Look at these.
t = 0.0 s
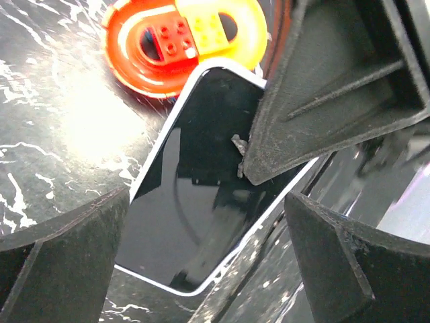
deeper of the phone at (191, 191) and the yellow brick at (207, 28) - The yellow brick.
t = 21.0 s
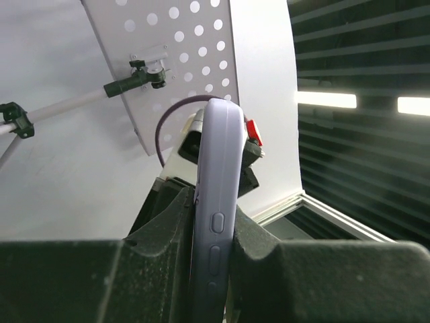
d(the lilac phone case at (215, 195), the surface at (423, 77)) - 219.0 centimetres.
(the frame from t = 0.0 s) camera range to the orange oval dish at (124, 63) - 22.4 centimetres.
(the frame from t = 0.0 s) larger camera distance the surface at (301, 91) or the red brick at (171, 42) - The red brick at (171, 42).
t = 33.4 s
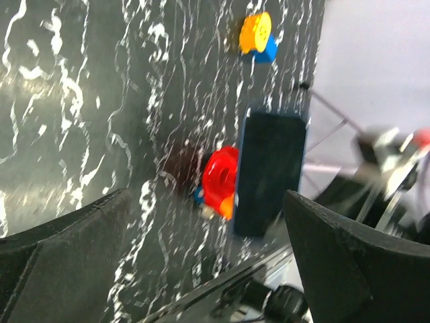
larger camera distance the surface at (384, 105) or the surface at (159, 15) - The surface at (384, 105).
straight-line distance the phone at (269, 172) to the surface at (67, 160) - 20.1 centimetres.
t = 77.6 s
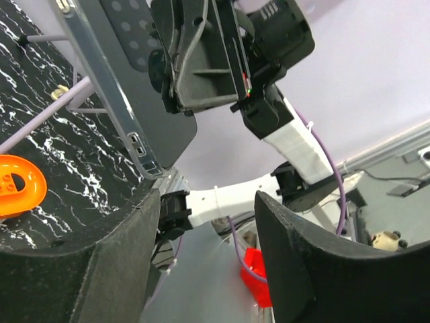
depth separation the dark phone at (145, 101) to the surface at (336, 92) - 53.8 centimetres.
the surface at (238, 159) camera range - 81.9 centimetres.
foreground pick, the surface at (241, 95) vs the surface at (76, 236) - The surface at (76, 236).
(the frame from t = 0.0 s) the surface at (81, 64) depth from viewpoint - 25.4 centimetres.
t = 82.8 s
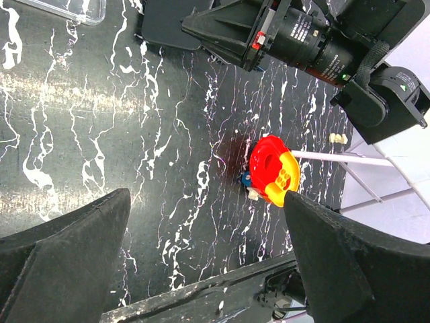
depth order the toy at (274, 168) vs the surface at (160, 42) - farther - The toy at (274, 168).
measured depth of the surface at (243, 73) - 43.5 centimetres.
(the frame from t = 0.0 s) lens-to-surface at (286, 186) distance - 14.3 centimetres.
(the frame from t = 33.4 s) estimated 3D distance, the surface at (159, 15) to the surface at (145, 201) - 22.6 centimetres.
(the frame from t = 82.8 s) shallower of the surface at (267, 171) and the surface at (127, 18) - The surface at (127, 18).
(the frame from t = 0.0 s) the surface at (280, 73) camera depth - 10.4 centimetres.
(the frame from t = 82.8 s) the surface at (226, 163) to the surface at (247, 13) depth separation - 14.7 centimetres.
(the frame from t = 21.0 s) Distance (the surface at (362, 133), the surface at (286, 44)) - 187.8 centimetres.
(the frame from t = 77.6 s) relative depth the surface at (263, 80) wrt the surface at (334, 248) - 24.7 centimetres.
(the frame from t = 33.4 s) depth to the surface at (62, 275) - 8.1 centimetres.
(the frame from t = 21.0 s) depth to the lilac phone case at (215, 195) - 7.9 centimetres.
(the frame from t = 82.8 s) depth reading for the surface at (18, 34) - 23.5 centimetres.
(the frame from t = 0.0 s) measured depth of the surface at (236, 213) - 15.0 centimetres.
